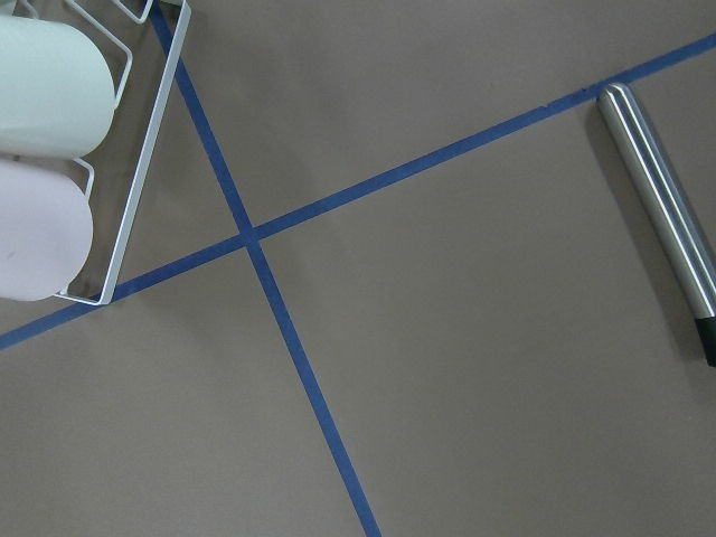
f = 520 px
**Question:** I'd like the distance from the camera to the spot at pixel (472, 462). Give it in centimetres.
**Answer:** 36.9 centimeters.

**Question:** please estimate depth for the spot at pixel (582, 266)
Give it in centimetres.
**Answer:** 37.4 centimeters.

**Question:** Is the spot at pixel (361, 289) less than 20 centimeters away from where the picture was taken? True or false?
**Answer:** False.

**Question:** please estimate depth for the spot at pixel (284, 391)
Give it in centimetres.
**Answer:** 37.1 centimeters.

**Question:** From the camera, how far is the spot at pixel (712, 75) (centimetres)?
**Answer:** 37.9 centimeters.

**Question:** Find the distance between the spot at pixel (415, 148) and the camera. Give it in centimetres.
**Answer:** 37.7 centimeters.

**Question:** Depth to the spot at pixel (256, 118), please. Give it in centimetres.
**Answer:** 37.9 centimeters.

